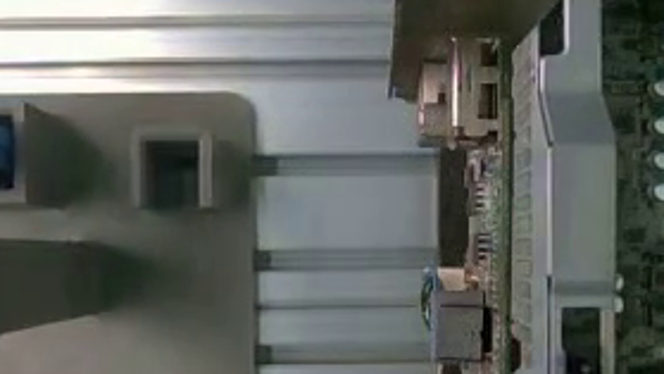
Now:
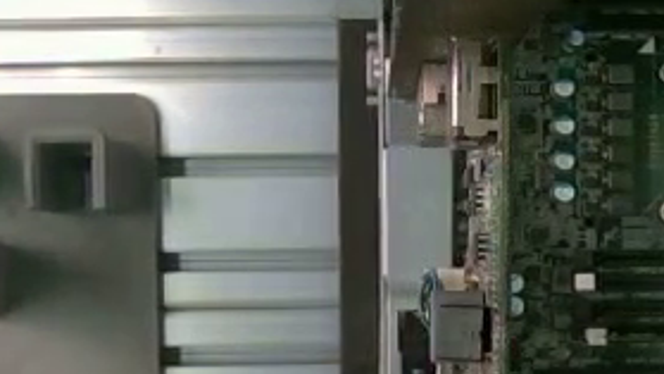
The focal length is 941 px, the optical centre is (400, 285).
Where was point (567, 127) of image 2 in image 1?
out of view
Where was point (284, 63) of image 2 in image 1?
[373, 62]
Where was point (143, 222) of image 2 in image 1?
[240, 221]
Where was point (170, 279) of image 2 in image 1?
[264, 278]
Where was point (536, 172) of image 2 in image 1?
[634, 171]
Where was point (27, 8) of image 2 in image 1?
[122, 7]
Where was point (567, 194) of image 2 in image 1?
out of view
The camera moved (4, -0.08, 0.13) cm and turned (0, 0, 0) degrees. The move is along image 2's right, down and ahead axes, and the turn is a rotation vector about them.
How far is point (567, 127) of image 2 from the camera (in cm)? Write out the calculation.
In image 1: out of view, so can't triangulate
Depth by eye ≈ 36.9 cm
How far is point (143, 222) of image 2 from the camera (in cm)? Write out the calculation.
In image 1: (240, 221)
Lens distortion: small
With the camera's turn undone = (240, 221) rotated by (0, 0, 0) degrees = (240, 221)
Shift in x = 240 − 143 = 97 px
Pixels from centre = 240 − 400 = -160 px
Depth = (focal length × move right − pixels from centre × move ahead) / shift = (941 × 4 − (-160) × 0.13) / 97 = (3764 − (-20.8)) / 97 = 3784.8 / 97 = 39.0 cm
